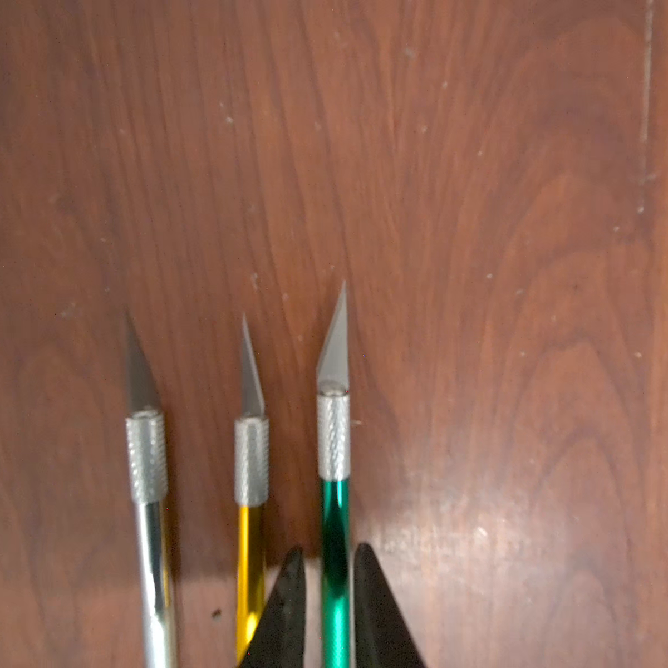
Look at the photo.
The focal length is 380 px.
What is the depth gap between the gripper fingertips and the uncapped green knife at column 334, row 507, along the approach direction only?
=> around 0.7 cm
